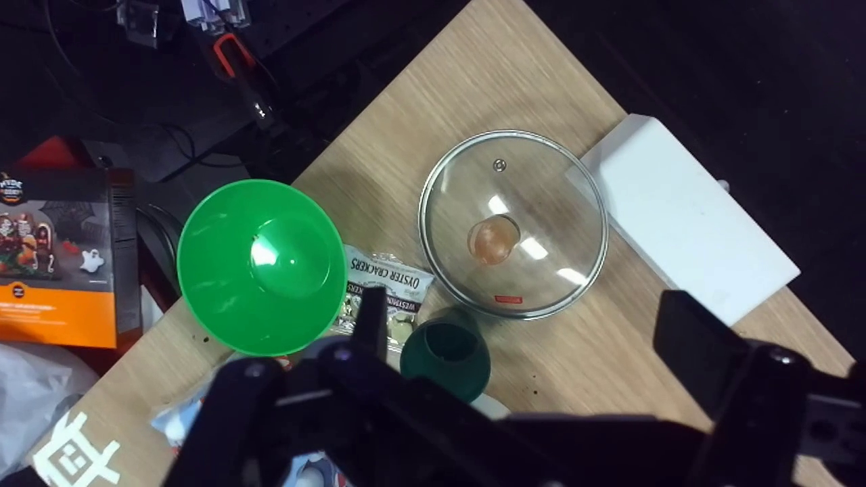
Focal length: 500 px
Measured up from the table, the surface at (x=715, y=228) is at 2.2 inches.
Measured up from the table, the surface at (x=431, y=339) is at 1.5 inches.
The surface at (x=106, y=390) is 1.0 inches above the table.
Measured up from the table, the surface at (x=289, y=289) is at 0.6 inches.
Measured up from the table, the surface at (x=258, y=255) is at 0.7 inches.
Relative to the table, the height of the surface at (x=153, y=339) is 1.0 inches.
